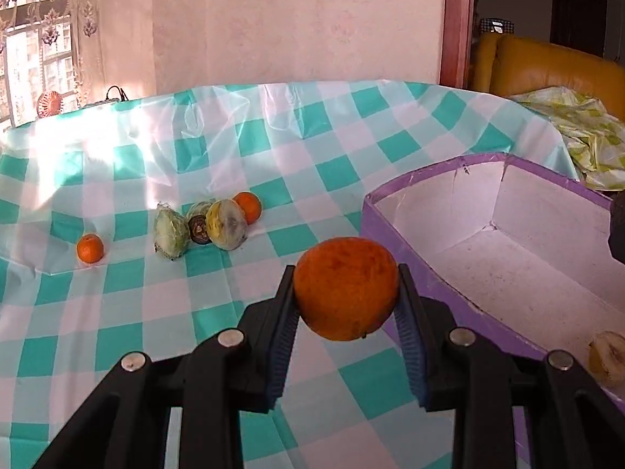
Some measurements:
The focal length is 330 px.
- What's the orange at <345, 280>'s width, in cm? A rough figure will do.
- 3 cm
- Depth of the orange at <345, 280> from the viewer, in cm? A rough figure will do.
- 10 cm
